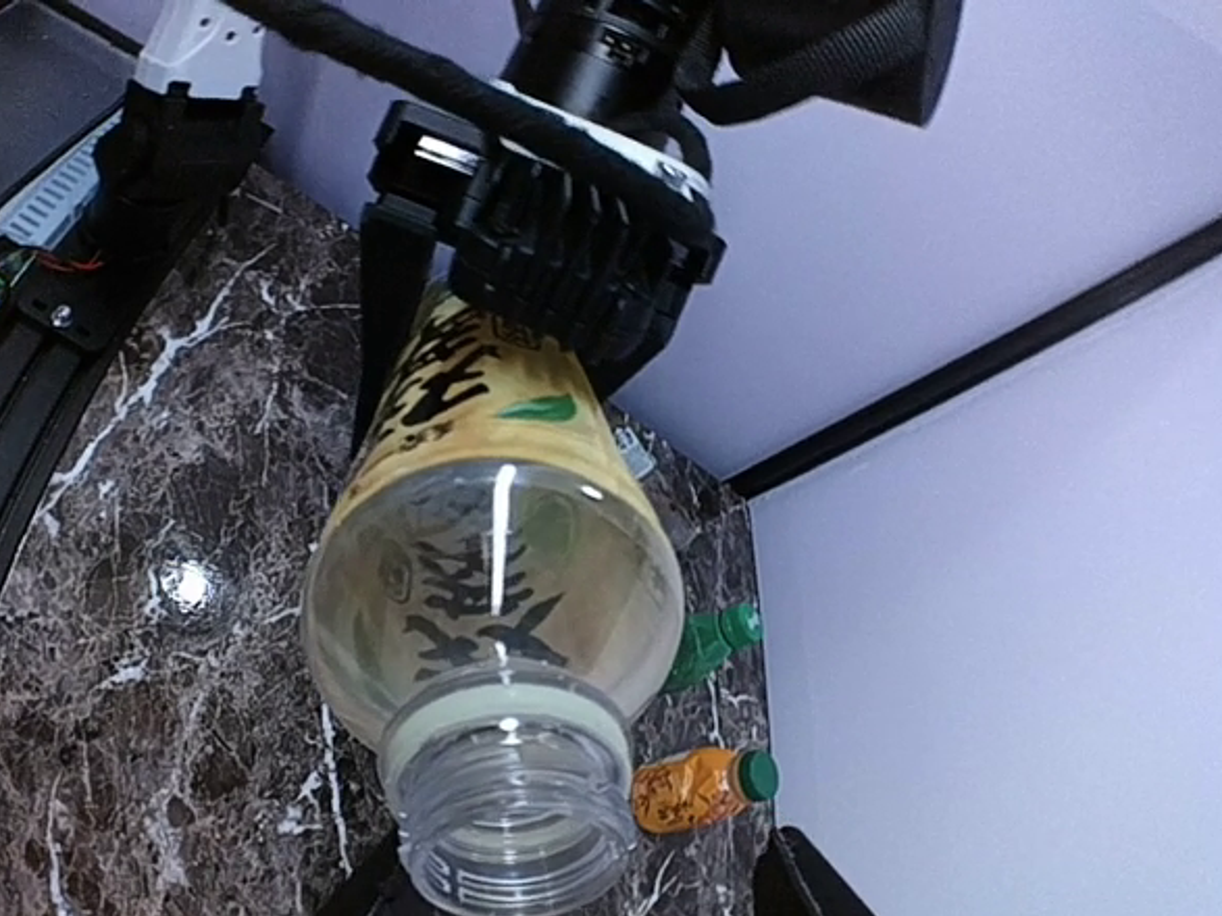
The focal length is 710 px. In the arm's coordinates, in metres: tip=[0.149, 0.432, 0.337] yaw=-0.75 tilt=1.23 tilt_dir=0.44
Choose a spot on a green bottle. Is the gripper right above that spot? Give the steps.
Green bottle: at (713, 635)
Spot straight below the gripper: (132, 861)
Gap right in the image ≈ 0.313 m
Gap up in the image ≈ 0.199 m
Image right, in the arm's axes = (cos(yaw), sin(yaw)) = (cos(-0.75), sin(-0.75)) = (0.732, -0.682)
Image up, in the arm's axes = (-sin(yaw), cos(yaw)) = (0.682, 0.732)
Move = gap right · image right + gap up · image up = 0.313 · (0.732, -0.682) + 0.199 · (0.682, 0.732) = (0.365, -0.068) m
New position = tip + move = (0.149, 0.432) + (0.365, -0.068) = (0.514, 0.364) m
Distance to move = √(0.365² + (-0.068)²) = 0.371 m
Lined up (within 0.02 m)? 0.371 ≥ 0.02, so no
